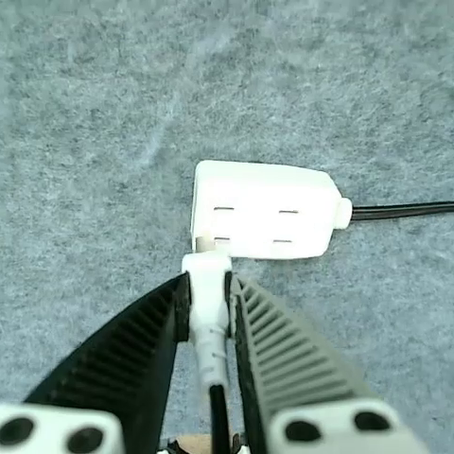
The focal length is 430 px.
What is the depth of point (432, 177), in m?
0.156
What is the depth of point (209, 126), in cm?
14.7
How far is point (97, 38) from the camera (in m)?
0.133
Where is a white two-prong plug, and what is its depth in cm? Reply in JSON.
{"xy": [207, 307], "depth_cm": 13.0}
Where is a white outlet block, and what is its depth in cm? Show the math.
Location: (262, 210)
Endpoints: (268, 258), (275, 165)
Size in pixels = √((275 − 268)² + (258 − 165)²) = 93 px
True size ≈ 3.3 cm
Depth = focal length × true size ÷ size in pixels = 430 × 3.3 ÷ 93 = 15.3 cm
